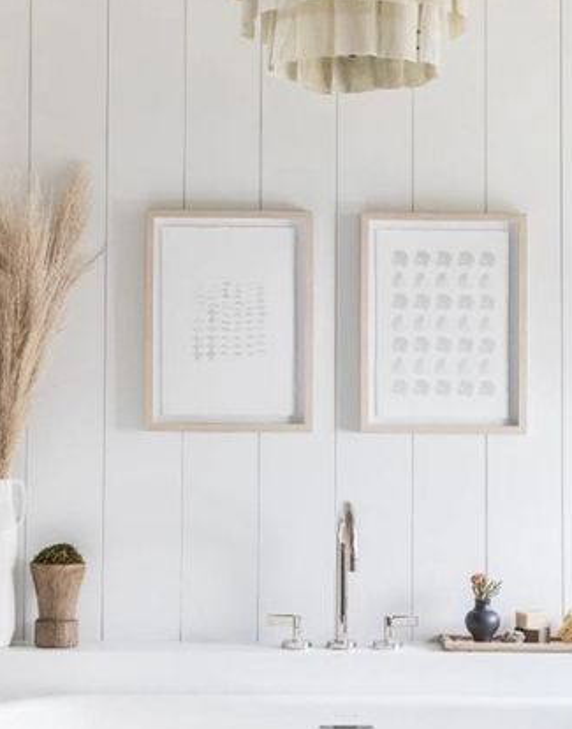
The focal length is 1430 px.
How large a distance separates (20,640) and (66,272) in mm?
895

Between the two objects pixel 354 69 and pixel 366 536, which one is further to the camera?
pixel 366 536

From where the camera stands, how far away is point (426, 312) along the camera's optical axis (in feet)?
11.6

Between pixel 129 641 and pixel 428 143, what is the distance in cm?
143

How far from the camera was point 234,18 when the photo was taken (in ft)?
11.9

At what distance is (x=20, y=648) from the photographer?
11.0 feet

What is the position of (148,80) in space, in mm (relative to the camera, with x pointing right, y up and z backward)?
(-335, 687, -3604)

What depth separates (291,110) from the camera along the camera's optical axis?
3605mm

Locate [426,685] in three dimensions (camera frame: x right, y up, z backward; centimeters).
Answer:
(33, -76, -333)

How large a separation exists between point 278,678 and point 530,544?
72cm

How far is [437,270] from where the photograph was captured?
3554 millimetres

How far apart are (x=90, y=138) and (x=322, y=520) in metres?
1.09

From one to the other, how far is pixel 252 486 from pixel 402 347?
0.50 m

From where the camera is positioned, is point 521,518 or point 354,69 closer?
point 354,69

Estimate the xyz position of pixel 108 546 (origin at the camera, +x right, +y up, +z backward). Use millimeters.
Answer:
(-437, -447, -3490)

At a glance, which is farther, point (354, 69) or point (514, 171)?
point (514, 171)

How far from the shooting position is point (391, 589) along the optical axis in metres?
3.51

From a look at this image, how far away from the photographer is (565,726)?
10.6ft

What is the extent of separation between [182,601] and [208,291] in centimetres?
76

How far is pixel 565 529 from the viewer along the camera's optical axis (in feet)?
11.6

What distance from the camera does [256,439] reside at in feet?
11.5
